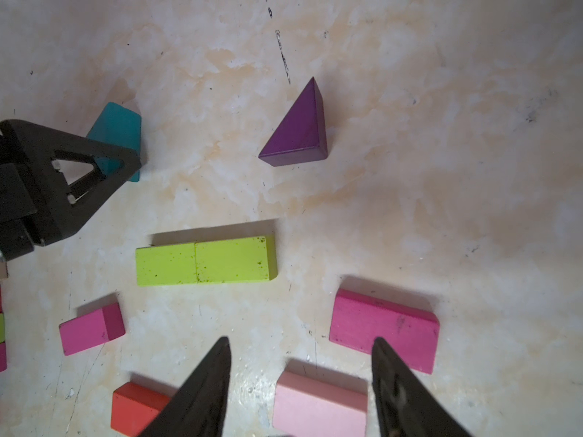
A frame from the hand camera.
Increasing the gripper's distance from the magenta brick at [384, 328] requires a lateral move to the left.
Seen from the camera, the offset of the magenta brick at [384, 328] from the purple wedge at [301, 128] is 2.0 inches right, 4.5 inches down and 0.2 inches back.
